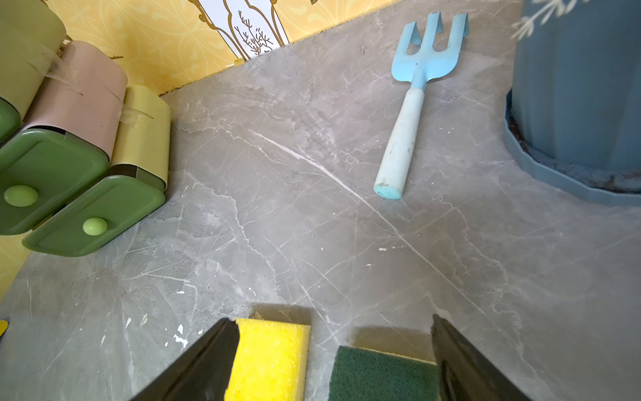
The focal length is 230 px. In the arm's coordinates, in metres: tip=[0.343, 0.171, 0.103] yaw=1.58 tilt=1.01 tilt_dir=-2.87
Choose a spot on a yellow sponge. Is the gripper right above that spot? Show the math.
Yellow sponge: at (270, 362)
Where the gripper would land: (377, 332)
Gap right in the image ≈ -0.084 m
Gap up in the image ≈ -0.020 m
Image right, in the arm's axes = (cos(yaw), sin(yaw)) = (cos(1.58), sin(1.58)) = (-0.009, 1.000)
Image up, in the arm's axes = (-sin(yaw), cos(yaw)) = (-1.000, -0.009)
Move = gap right * image right + gap up * image up = -0.084 * (-0.009, 1.000) + (-0.020) * (-1.000, -0.009) = (0.021, -0.084) m
Target = tip + move = (0.343, 0.171) + (0.021, -0.084) = (0.364, 0.087) m
Length of the move = sqrt(0.021^2 + (-0.084)^2) = 0.087 m
Lined up (within 0.02 m)? 0.087 >= 0.02, so no
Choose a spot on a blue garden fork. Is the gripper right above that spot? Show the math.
Blue garden fork: at (430, 64)
Where the gripper would land: (377, 332)
Gap right in the image ≈ 0.081 m
Gap up in the image ≈ 0.219 m
Image right, in the arm's axes = (cos(yaw), sin(yaw)) = (cos(1.58), sin(1.58)) = (-0.009, 1.000)
Image up, in the arm's axes = (-sin(yaw), cos(yaw)) = (-1.000, -0.009)
Move = gap right * image right + gap up * image up = 0.081 * (-0.009, 1.000) + 0.219 * (-1.000, -0.009) = (-0.220, 0.079) m
Target = tip + move = (0.343, 0.171) + (-0.220, 0.079) = (0.123, 0.250) m
Length of the move = sqrt((-0.220)^2 + 0.079^2) = 0.234 m
Lined up (within 0.02 m)? 0.234 >= 0.02, so no
